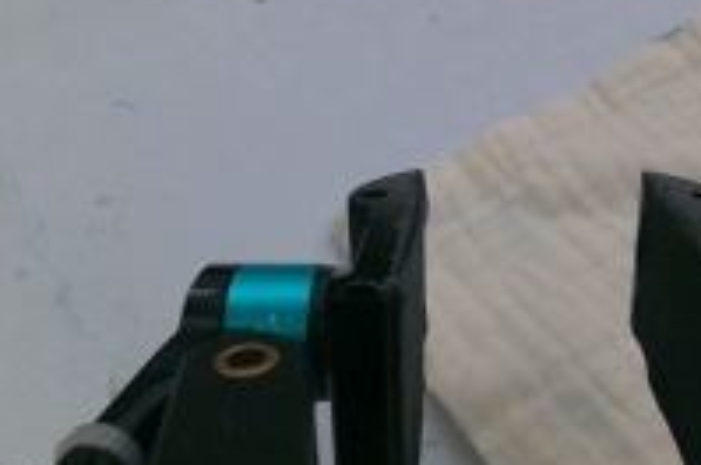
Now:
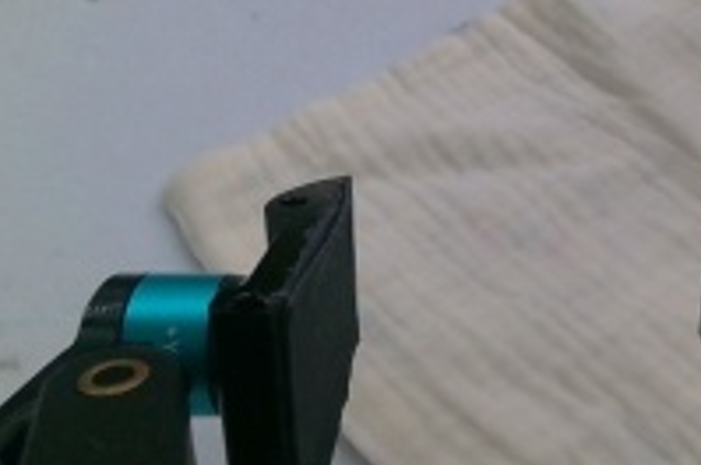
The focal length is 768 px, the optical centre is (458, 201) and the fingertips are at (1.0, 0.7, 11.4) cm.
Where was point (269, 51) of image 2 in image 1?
[451, 61]
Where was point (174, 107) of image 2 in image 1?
[346, 124]
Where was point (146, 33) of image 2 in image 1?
[315, 39]
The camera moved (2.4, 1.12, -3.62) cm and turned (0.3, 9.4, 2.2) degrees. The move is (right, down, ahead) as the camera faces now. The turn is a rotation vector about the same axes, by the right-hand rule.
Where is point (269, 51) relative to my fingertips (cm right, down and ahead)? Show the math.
In image 1: (451, 61)
Lens distortion: small
With the camera's turn undone = (451, 61) rotated by (-0.3, -9.4, -2.2) degrees = (318, 66)
Disparity in x = 318 - 269 = 49 px
Pixels from centre = 318 - 458 = -140 px
Depth = (focal length * move right - pixels from centre * move ahead) / disparity = (768 * 2.4 - (-140) * (-3.62)) / 49 = (1843.2 - 506.8) / 49 = 1336.4 / 49 = 27.3 cm
Right of the camera = (x - centre x) * depth / focal length = (269 - 458) * 27.3 / 768 = -6.7 cm
Down from the camera = (y - centre y) * depth / focal length = (51 - 201) * 27.3 / 768 = -5.3 cm
From the fingertips = (right, down, depth) - fingertips = (-6.7, -5.3, 27.3) - (1.0, 0.7, 11.4) = (-7.7, -6.0, 15.9) cm
Between the fingers? no
